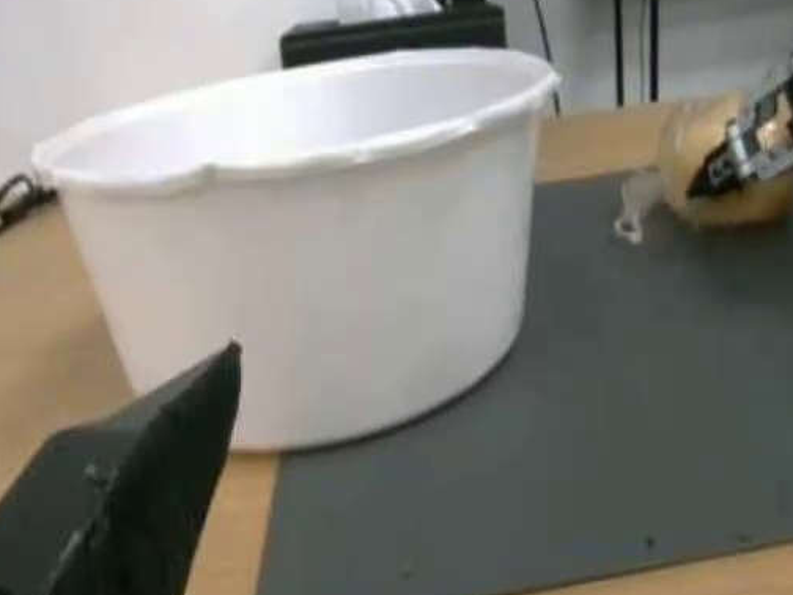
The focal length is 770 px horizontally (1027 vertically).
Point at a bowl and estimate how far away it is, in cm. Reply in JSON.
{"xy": [306, 233], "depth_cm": 26.3}
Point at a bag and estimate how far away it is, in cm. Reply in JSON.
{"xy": [691, 159], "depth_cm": 45.9}
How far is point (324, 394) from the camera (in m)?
0.292
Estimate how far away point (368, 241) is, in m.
0.270
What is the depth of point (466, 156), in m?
0.278
